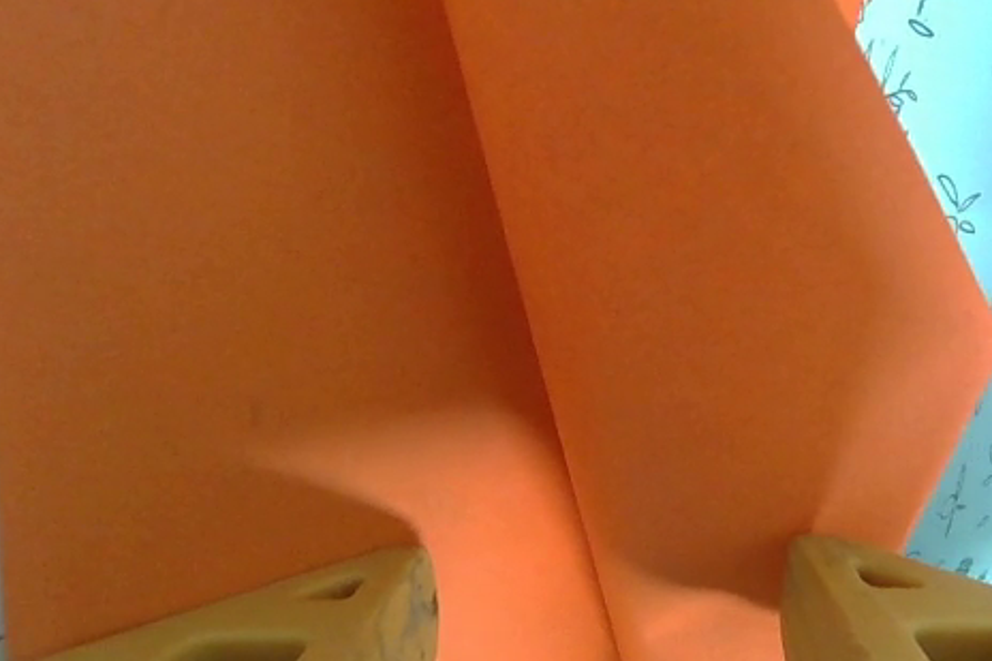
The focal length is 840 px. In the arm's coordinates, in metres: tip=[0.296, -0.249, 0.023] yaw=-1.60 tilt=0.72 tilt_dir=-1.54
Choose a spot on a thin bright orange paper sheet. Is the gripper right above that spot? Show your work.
Thin bright orange paper sheet: at (264, 311)
Going straight down, the gripper lands at: (583, 562)
Gap right in the image ~ -0.027 m
Gap up in the image ~ 0.038 m
Image right, in the arm's axes = (cos(yaw), sin(yaw)) = (cos(-1.60), sin(-1.60)) = (-0.029, -1.000)
Image up, in the arm's axes = (-sin(yaw), cos(yaw)) = (1.000, -0.029)
Move = gap right * image right + gap up * image up = -0.027 * (-0.029, -1.000) + 0.038 * (1.000, -0.029) = (0.039, 0.026) m
Target = tip + move = (0.296, -0.249) + (0.039, 0.026) = (0.335, -0.223) m
Length of the move = sqrt(0.039**2 + 0.026**2) = 0.047 m
Lined up (within 0.02 m)? 0.047 >= 0.02, so no
